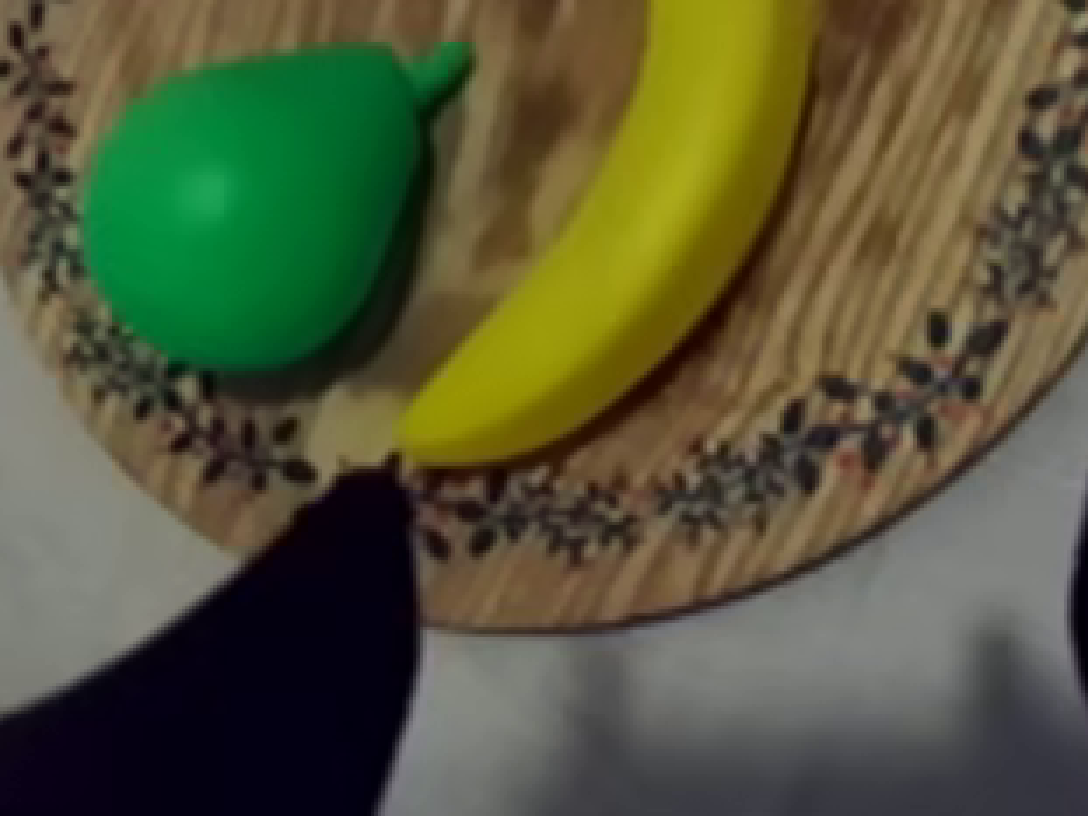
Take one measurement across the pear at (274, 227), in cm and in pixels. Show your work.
Physical size ≈ 7.3 cm
Edges: (274, 54), (274, 379)
Size in pixels = 379 − 54 = 325 px
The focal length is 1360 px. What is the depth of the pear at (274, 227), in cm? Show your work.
Distance = focal length × physical size / size in pixels = 1360 × 7.3 / 325 = 30.5 cm
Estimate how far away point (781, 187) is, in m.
0.310
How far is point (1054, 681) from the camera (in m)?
0.276
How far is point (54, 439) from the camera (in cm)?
33.8
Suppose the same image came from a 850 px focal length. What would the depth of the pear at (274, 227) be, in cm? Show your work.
Distance = focal length × physical size / size in pixels = 850 × 7.3 / 325 = 19.1 cm
